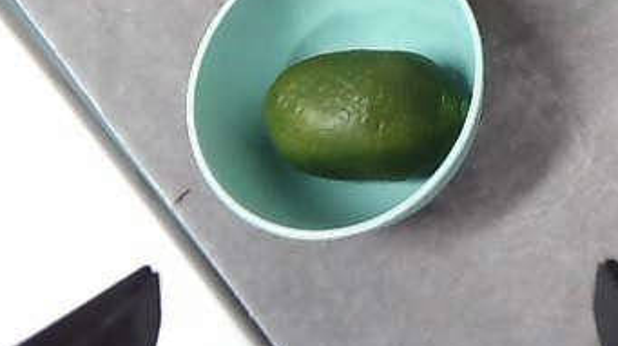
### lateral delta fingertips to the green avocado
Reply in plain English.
Should be 0.010 m to the left.

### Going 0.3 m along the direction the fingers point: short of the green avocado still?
no

